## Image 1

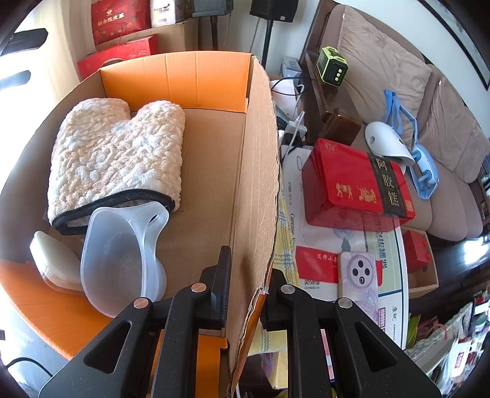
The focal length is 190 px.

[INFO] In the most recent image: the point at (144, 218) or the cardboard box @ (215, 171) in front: the point at (144, 218)
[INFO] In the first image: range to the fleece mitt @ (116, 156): 0.146 meters
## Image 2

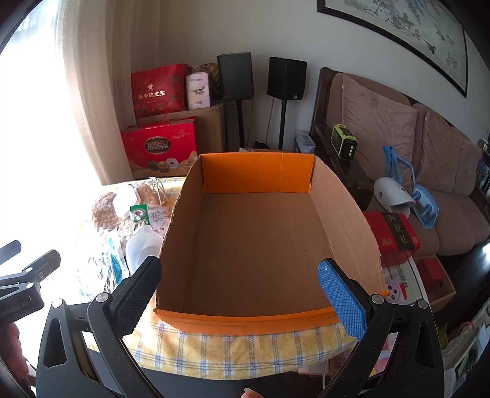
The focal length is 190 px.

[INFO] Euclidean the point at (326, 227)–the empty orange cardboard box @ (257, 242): 0.131 meters
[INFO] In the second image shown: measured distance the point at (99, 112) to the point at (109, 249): 0.455 meters
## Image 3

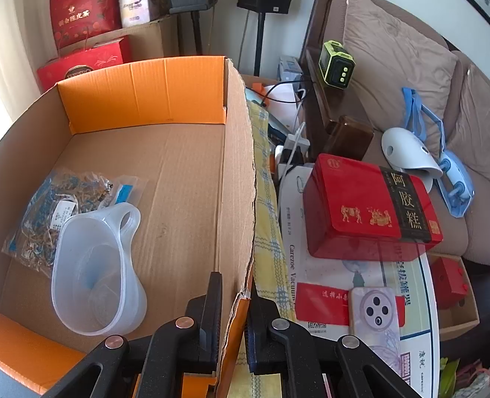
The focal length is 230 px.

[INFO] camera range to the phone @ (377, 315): 0.224 meters
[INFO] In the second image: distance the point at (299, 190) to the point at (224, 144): 0.587 meters
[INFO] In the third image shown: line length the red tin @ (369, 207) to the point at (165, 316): 0.243 meters
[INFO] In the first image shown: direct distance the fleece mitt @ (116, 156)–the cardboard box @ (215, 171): 0.104 meters
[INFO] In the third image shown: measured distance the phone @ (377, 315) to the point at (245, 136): 0.260 meters
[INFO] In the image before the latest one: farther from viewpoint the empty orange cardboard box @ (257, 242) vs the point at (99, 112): the point at (99, 112)
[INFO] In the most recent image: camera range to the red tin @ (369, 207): 0.246 meters
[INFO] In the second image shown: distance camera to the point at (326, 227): 0.319 meters
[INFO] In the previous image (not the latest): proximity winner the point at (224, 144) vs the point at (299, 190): the point at (299, 190)
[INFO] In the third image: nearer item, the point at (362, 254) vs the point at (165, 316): the point at (165, 316)
